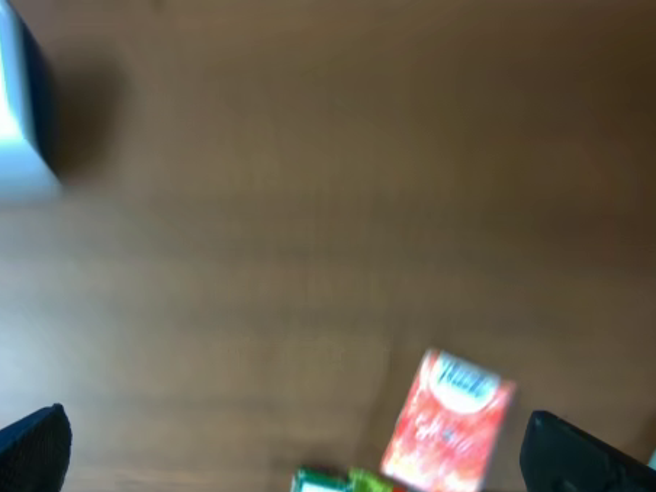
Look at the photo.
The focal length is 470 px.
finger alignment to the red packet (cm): right 7.9, then down 13.1
